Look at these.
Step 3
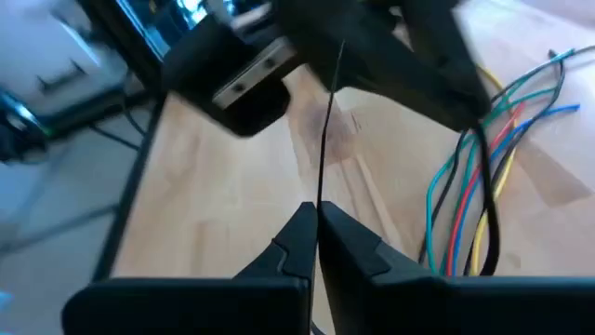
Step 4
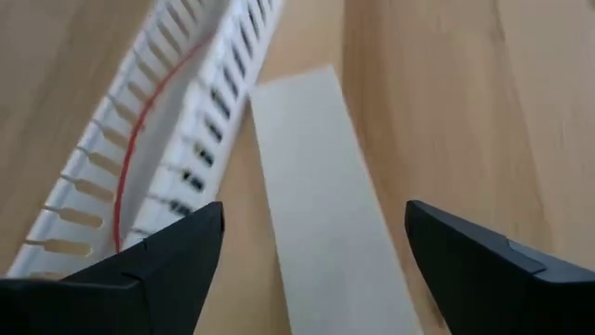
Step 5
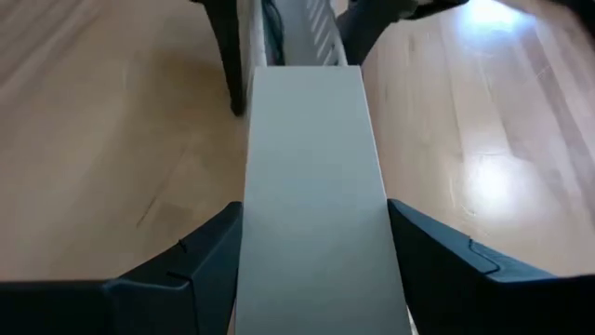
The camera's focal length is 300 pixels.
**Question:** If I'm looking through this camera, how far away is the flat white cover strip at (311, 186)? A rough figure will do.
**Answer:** About 10 cm.

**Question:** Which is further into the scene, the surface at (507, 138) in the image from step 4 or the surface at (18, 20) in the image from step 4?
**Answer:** The surface at (18, 20) in the image from step 4.

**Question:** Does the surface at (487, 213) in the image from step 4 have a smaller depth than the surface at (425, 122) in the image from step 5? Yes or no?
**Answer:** Yes.

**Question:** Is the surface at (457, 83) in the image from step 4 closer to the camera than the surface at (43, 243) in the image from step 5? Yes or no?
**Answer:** No.

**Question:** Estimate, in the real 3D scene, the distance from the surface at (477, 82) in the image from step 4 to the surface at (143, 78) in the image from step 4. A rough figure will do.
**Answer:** About 20 cm.

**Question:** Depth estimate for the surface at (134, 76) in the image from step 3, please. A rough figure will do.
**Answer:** About 41 cm.

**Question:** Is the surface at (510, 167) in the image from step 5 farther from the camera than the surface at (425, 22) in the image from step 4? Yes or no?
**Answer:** Yes.

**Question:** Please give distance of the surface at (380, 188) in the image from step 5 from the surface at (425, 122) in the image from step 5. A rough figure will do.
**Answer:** About 14 cm.

